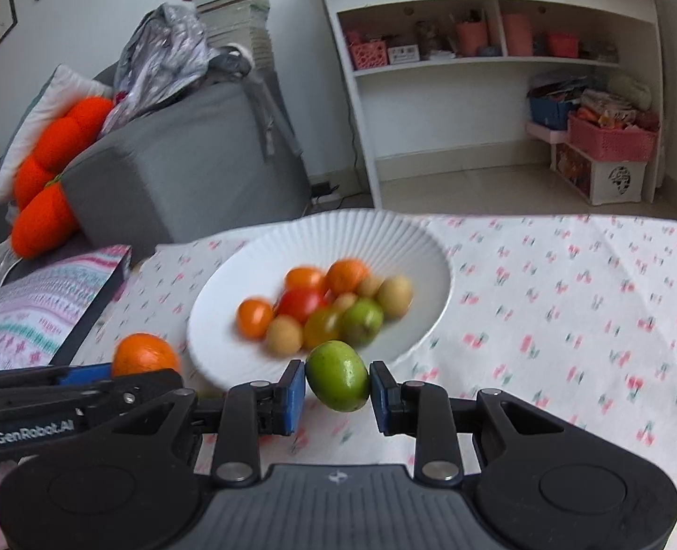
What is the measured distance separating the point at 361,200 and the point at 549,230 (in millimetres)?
917

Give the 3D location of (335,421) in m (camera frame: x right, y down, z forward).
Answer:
(-0.002, 0.095, 0.213)

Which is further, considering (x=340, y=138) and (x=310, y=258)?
(x=340, y=138)

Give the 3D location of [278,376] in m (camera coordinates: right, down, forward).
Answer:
(-0.039, 0.065, 0.217)

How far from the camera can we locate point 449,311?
26.6 cm

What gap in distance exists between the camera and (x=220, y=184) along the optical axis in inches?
23.88

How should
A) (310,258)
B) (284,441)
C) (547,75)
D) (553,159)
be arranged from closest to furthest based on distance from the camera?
(284,441) → (310,258) → (547,75) → (553,159)

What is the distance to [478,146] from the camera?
117.9cm

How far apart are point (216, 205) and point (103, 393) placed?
525 mm

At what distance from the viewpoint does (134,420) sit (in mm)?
70

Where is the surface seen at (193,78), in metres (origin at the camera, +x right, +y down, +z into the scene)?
(-0.288, -0.397, 0.576)

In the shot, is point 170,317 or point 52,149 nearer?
point 170,317

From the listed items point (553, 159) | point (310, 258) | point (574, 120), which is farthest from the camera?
point (553, 159)

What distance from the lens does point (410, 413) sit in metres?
0.10

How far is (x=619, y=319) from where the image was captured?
20.7cm

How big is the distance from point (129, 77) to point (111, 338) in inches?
31.07

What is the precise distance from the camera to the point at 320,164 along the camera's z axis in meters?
1.24

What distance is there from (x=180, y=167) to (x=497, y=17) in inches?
38.23

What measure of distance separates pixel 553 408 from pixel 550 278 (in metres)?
0.13

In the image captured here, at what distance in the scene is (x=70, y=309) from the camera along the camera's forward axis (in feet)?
1.16

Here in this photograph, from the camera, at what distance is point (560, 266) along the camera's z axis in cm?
27.0

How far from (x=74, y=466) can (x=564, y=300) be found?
306 millimetres

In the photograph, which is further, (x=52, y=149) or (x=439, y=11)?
(x=439, y=11)
